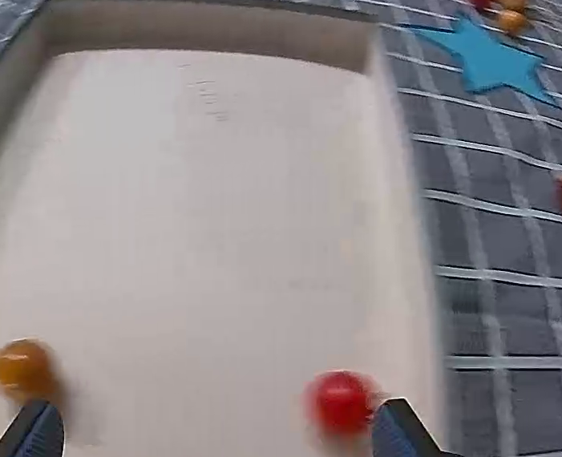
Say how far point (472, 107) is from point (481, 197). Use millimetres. Estimated: 82 millimetres.
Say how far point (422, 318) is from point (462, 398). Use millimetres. Estimated: 40 millimetres.
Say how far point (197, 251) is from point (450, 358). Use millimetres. Estimated: 112 millimetres.
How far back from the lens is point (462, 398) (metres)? It's about 0.177 metres away.
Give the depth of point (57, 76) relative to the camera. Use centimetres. Around 26.3 centimetres.
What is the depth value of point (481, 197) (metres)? I'd say 0.244 metres.
